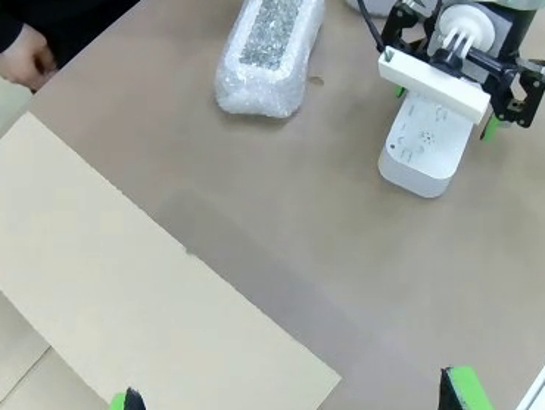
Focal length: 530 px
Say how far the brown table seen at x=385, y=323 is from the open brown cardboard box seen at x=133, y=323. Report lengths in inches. 8.9 inches
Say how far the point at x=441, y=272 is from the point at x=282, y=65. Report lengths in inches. 9.7 inches
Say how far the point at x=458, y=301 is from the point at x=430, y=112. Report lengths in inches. 7.0 inches
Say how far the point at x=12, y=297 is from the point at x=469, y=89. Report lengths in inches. 14.0 inches
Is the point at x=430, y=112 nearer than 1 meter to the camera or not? Yes
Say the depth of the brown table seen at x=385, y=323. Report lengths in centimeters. 46.3 centimeters
